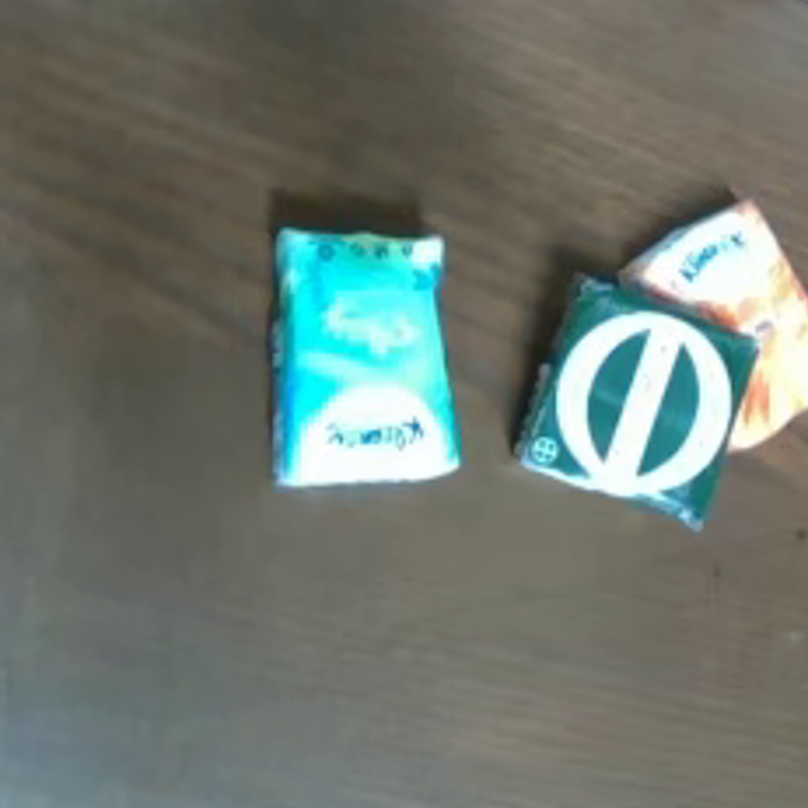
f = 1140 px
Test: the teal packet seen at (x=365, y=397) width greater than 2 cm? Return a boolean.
True
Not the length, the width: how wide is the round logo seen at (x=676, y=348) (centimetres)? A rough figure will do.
Approximately 5 cm.
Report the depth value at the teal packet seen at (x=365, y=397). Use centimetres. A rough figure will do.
Depth: 33 cm.
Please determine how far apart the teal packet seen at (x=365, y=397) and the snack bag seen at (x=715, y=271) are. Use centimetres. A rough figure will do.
approx 13 cm
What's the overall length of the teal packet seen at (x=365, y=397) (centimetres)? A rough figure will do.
Around 7 cm long.
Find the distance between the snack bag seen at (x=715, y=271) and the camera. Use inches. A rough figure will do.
Approximately 15 in.
